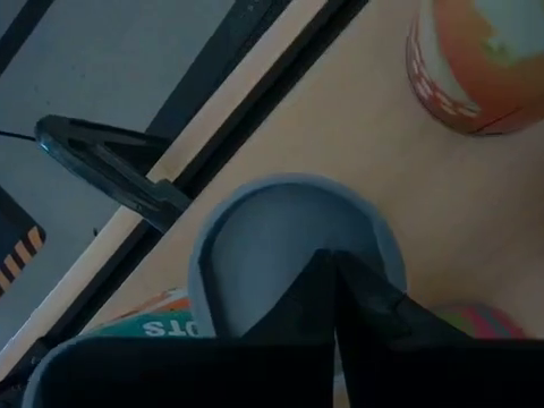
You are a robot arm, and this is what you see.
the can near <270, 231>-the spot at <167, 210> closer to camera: can near <270, 231>
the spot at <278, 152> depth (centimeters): 16
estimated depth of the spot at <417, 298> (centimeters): 15
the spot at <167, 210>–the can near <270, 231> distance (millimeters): 83
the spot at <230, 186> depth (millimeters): 167
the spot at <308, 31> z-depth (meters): 0.18
